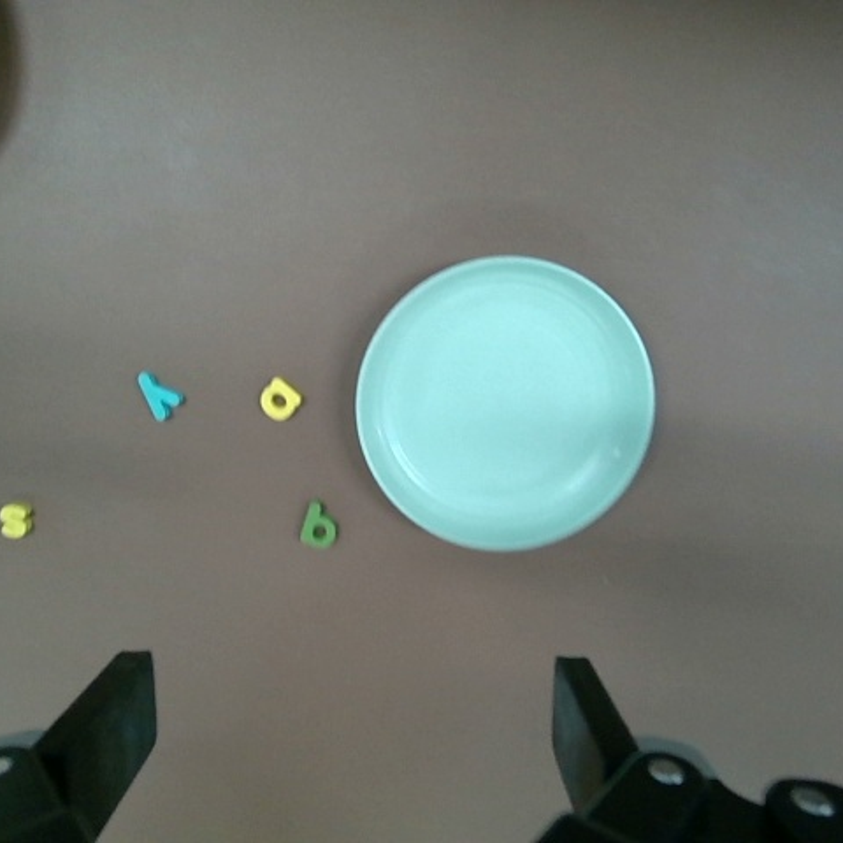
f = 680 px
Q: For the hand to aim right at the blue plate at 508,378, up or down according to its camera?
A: Up
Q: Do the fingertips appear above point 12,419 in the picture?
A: No
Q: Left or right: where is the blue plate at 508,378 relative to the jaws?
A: Right
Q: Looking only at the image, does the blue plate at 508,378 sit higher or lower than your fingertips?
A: Higher
